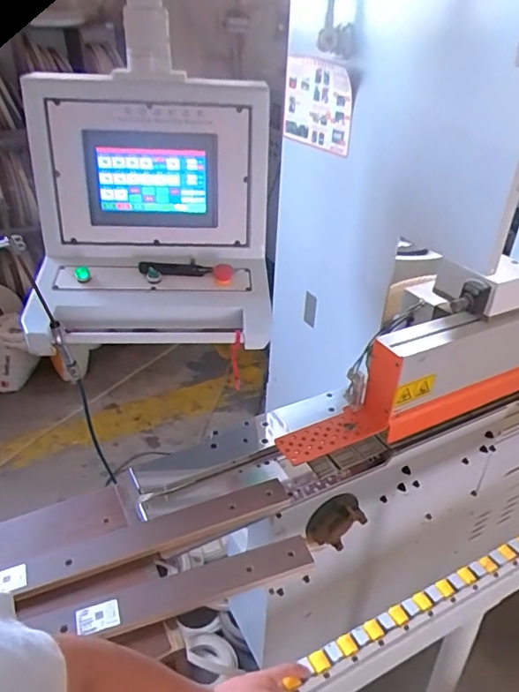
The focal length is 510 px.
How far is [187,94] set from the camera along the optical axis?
1.116 meters

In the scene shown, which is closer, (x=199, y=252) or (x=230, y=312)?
(x=230, y=312)

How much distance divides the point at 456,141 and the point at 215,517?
47.36 inches

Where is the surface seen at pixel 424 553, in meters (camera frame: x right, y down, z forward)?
(0.456, 0.575, 1.398)

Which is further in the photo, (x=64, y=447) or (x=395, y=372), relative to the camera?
(x=64, y=447)

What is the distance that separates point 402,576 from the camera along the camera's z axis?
4.453ft

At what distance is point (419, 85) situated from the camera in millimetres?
1217

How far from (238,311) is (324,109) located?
1.982ft

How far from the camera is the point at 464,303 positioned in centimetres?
105.7

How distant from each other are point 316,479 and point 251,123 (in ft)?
2.532

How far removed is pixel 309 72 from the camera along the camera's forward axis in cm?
136.4

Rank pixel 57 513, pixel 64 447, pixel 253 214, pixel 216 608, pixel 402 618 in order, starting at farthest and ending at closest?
1. pixel 64 447
2. pixel 216 608
3. pixel 253 214
4. pixel 57 513
5. pixel 402 618

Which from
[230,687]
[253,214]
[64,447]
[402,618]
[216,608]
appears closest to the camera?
[230,687]

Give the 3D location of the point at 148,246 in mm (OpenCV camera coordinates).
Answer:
(-257, -230, 1172)

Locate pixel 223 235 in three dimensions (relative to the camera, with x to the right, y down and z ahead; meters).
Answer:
(-0.082, -0.254, 1.160)

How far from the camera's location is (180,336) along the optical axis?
1.002 m

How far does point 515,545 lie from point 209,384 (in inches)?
79.49

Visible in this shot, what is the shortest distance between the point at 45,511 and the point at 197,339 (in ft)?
1.433

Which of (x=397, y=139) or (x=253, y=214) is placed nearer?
(x=253, y=214)

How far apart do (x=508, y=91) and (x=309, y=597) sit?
1.398 metres

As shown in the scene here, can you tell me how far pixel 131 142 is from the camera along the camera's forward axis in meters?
1.205

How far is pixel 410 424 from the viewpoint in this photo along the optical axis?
107.1 cm

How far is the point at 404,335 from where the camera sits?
103.7cm
